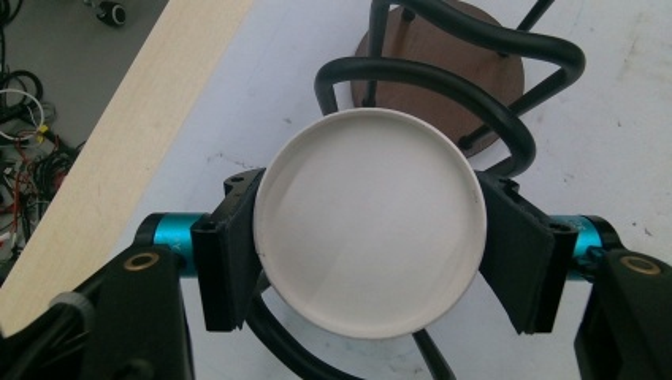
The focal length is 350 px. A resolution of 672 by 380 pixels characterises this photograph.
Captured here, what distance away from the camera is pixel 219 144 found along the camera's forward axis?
0.231 m

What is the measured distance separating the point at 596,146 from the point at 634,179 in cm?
3.0

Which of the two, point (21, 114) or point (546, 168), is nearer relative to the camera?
point (546, 168)

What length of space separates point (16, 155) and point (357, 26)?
3.665 ft

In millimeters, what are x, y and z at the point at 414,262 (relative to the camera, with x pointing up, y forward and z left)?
(-17, 81, -18)

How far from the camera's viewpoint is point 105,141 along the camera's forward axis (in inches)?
10.25

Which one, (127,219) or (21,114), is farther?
(21,114)

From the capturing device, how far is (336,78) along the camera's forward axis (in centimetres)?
9.5

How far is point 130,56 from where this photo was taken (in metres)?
0.947

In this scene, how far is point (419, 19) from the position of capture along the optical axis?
0.721 ft

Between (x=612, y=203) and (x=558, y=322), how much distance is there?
80mm

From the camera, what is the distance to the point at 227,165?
0.229 m

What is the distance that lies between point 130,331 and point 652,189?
27.4 centimetres

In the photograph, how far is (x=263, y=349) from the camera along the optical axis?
21.5 centimetres

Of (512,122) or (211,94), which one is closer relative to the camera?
(512,122)

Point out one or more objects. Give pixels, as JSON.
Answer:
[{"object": "cup", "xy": [368, 220]}]

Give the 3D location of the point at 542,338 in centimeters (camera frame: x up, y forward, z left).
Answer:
(-8.8, 20.3, -12.3)

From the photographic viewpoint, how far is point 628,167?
0.692 ft
